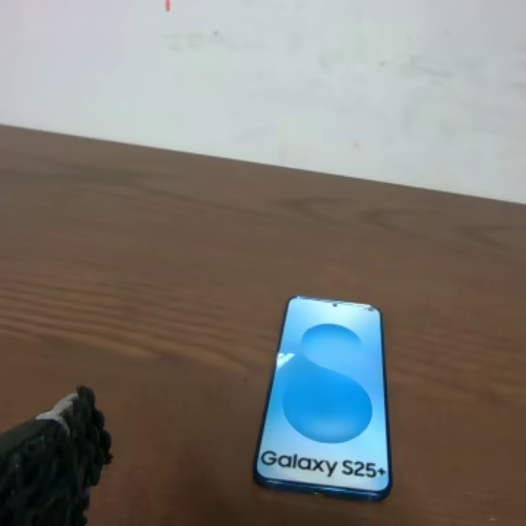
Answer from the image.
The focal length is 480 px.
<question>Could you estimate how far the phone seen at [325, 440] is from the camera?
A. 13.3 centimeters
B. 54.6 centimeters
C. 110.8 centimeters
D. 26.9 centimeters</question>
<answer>D. 26.9 centimeters</answer>
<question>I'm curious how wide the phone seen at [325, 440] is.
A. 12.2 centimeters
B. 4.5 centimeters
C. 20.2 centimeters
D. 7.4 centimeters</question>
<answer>D. 7.4 centimeters</answer>
